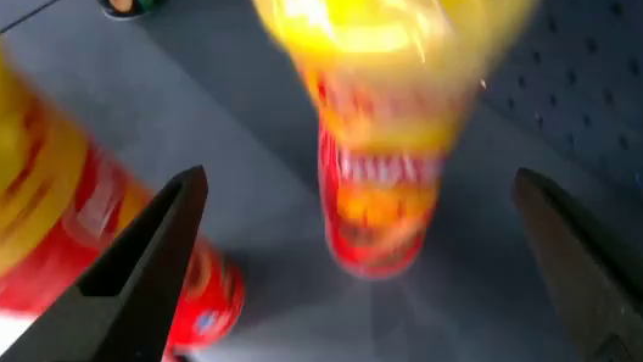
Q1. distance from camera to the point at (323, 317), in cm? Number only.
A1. 25.3

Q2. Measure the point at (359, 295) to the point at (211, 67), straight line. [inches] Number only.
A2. 9.7

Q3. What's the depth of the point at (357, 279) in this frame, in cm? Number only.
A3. 26.3

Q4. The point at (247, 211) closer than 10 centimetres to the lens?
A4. No

